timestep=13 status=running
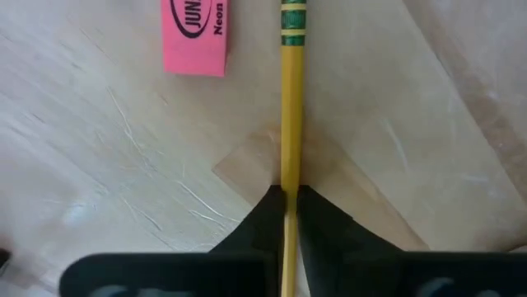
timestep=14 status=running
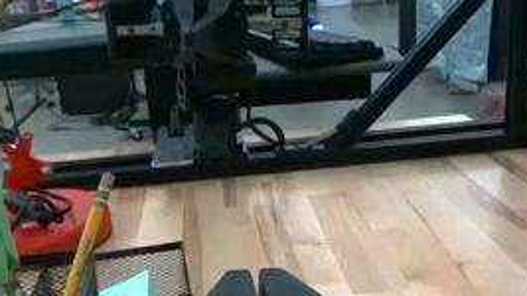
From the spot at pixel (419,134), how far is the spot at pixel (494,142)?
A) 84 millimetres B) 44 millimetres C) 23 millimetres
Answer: A)
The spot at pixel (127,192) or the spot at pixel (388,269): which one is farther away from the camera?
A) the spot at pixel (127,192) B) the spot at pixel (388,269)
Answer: A)
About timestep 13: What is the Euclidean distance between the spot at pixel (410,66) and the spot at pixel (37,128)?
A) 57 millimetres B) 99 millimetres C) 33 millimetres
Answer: B)
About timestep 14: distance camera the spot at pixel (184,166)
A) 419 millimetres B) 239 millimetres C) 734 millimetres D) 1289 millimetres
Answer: C)
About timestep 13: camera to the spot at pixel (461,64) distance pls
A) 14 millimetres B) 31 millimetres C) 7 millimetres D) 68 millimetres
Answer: D)
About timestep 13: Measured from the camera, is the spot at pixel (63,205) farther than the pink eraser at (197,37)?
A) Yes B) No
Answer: A)
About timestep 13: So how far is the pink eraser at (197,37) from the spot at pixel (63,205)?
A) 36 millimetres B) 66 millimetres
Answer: B)
